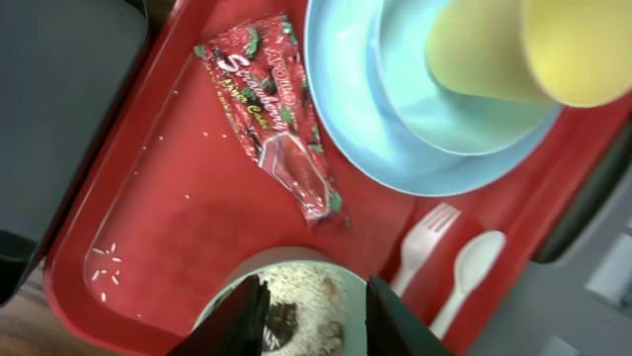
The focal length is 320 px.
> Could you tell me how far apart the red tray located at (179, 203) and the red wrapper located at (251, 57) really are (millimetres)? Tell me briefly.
It's about 99 millimeters.
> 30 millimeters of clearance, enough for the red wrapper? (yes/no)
no
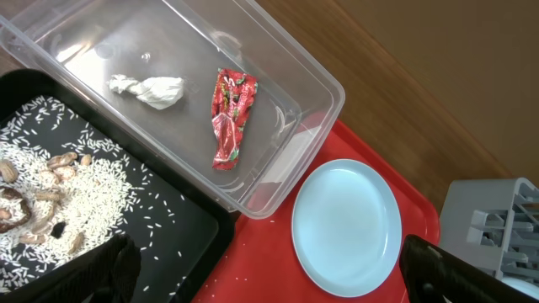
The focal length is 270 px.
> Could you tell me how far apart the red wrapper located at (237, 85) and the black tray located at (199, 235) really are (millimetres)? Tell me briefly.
It's about 195 millimeters.
